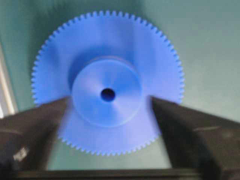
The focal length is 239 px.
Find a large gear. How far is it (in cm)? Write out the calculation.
Pixel: (124, 48)
Edges: (67, 21), (151, 142)
Size in pixels = √((151 - 67)² + (142 - 21)²) = 147 px
Physical size ≈ 12.6 cm
Distance from the camera = focal length · physical size / size in pixels = 239 · 12.6 / 147 = 20.5 cm
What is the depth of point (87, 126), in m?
0.208
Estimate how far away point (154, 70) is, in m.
0.193
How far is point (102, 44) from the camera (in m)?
0.186
